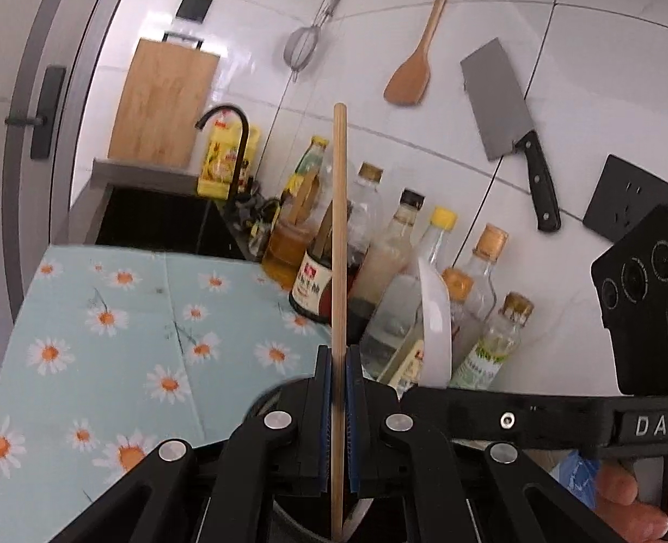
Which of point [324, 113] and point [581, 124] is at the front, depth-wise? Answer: point [581, 124]
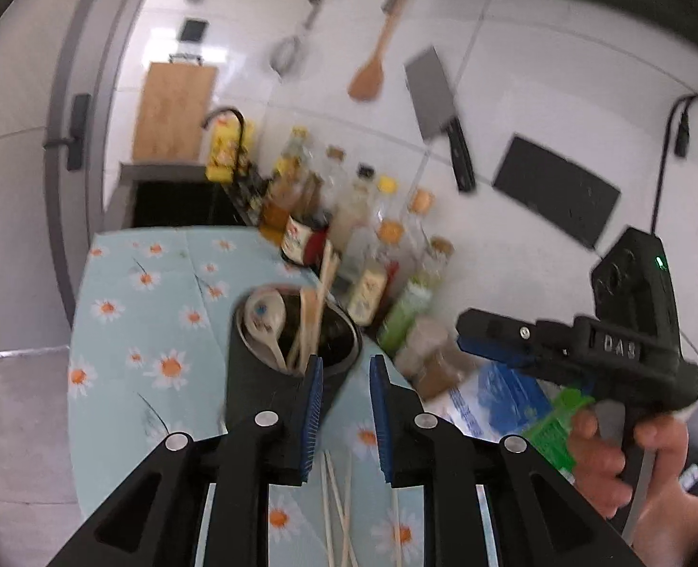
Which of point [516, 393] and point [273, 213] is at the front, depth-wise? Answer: point [516, 393]
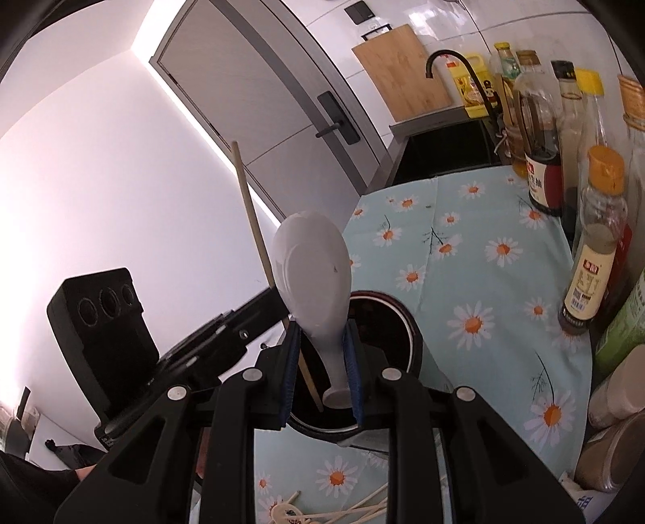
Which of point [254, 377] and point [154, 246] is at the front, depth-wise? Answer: point [254, 377]
